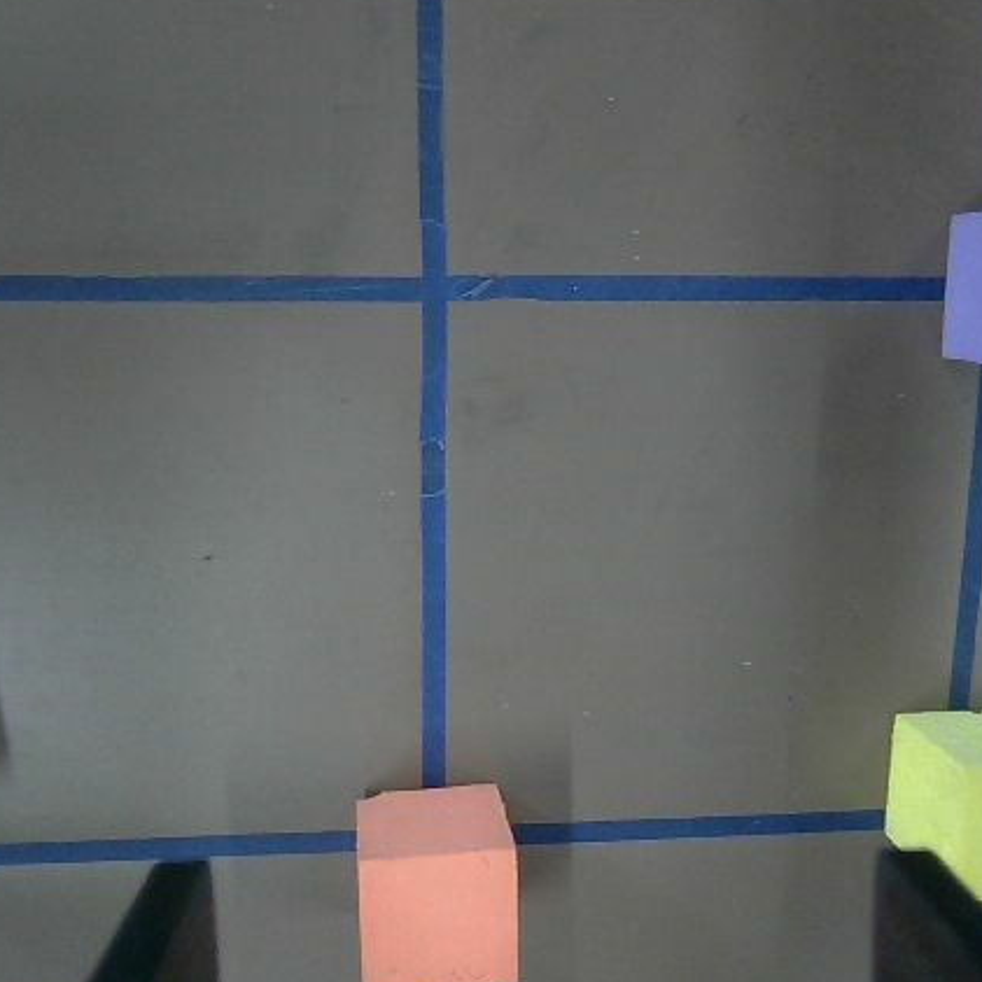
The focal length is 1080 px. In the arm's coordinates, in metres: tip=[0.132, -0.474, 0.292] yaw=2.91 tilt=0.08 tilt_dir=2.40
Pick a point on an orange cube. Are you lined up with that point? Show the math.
Orange cube: pixel (439, 889)
Where the gripper would land: (440, 535)
Gap right in the image ≈ -0.006 m
Gap up in the image ≈ -0.131 m
Image right, in the arm's axes = (cos(yaw), sin(yaw)) = (cos(2.91), sin(2.91)) = (-0.973, 0.230)
Image up, in the arm's axes = (-sin(yaw), cos(yaw)) = (-0.230, -0.973)
Move = gap right × image right + gap up × image up = -0.006 × (-0.973, 0.230) + (-0.131) × (-0.230, -0.973) = (0.036, 0.126) m
Goal = tip + move = (0.132, -0.474) + (0.036, 0.126) = (0.168, -0.348) m
Length of the move = √(0.036² + 0.126²) = 0.131 m
Lined up (within 0.02 m)? 0.131 ≥ 0.02, so no
